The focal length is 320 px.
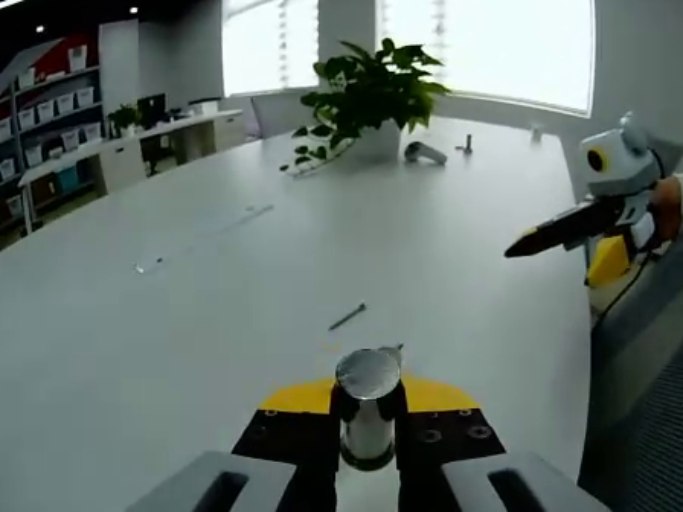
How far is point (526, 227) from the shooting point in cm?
50.6

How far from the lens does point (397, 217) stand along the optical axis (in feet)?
1.84

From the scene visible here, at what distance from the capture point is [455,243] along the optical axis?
0.47m

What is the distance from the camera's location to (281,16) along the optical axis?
2.79 m

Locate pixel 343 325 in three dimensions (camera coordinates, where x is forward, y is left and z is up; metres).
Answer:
(0.336, -0.002, -0.074)

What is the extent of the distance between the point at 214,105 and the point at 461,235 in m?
3.79

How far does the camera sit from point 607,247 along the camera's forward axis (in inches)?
7.76

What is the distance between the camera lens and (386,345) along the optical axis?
0.31m

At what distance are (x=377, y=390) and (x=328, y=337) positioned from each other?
0.23 m

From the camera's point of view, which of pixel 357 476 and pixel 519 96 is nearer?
pixel 357 476

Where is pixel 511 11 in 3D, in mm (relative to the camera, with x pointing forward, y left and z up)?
(1595, -1219, 1783)

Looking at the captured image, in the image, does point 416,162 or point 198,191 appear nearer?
point 198,191

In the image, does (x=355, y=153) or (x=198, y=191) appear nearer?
(x=198, y=191)

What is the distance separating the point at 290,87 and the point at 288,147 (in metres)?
2.48

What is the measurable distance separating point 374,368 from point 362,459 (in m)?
0.06

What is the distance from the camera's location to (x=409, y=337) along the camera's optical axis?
314 mm

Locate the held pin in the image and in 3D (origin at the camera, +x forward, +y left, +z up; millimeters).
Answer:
(369, 409), at (94, -8, -49)

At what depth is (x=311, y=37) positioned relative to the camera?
272.4cm
